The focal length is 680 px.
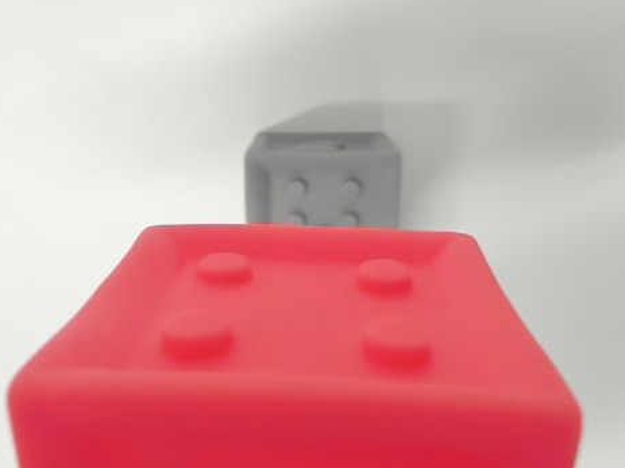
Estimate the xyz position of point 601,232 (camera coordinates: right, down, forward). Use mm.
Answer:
(127, -1, 301)

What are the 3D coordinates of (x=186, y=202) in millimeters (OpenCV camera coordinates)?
(-55, -14, 299)

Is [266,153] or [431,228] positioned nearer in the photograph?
[266,153]

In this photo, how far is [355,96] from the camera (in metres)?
0.286

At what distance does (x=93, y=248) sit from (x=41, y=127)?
5.6 centimetres

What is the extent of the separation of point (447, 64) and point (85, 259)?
17.8 centimetres

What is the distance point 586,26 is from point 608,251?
0.319ft

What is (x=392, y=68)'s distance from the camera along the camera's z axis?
0.283 metres

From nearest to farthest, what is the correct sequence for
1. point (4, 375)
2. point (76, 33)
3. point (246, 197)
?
point (246, 197)
point (76, 33)
point (4, 375)

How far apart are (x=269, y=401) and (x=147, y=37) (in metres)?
0.243

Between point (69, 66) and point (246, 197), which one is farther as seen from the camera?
point (69, 66)

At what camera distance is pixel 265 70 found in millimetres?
284

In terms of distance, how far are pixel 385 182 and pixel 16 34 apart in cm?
16.4

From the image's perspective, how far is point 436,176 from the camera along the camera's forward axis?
0.295 metres

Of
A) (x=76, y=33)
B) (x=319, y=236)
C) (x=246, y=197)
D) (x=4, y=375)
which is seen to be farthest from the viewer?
(x=4, y=375)

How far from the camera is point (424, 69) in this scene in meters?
0.283

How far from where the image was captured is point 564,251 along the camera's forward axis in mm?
303

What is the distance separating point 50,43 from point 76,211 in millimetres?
70

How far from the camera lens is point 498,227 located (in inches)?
11.83

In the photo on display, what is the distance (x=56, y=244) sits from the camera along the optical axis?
0.305 meters

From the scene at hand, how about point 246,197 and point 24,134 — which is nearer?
point 246,197

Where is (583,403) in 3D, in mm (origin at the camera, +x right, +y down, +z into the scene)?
(129, 81, 324)

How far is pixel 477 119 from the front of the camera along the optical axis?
0.288 m
